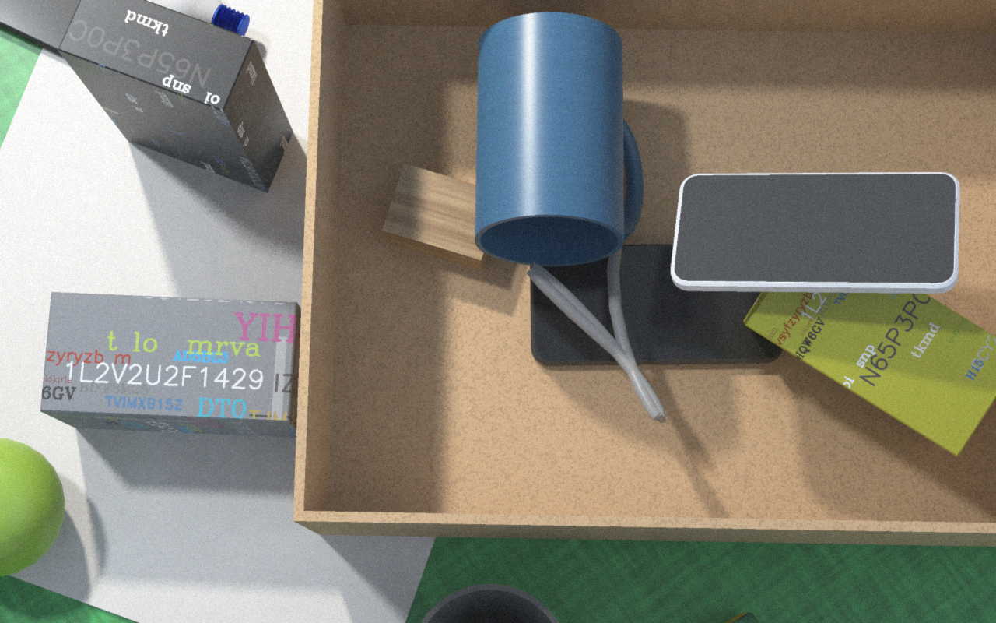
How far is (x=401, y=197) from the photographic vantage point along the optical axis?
965 mm

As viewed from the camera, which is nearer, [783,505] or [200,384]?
[200,384]

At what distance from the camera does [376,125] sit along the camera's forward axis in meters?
1.003

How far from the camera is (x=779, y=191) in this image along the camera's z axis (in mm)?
896

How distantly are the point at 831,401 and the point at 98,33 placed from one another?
1.449 ft

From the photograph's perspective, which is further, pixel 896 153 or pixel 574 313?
pixel 896 153

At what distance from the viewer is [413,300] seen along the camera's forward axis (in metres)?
0.984

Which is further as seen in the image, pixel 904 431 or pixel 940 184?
pixel 904 431

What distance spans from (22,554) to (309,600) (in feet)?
0.509

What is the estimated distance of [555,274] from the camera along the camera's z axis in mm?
978

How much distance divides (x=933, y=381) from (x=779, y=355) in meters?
0.107

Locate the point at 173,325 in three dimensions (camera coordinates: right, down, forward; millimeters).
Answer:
(-169, 8, 908)

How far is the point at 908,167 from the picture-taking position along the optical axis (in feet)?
3.270

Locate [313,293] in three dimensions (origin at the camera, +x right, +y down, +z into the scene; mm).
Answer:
(-93, -9, 875)

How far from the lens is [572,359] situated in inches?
38.15

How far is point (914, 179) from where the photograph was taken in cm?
88.1

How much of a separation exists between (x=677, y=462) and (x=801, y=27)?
26.2 cm

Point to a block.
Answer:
(434, 216)
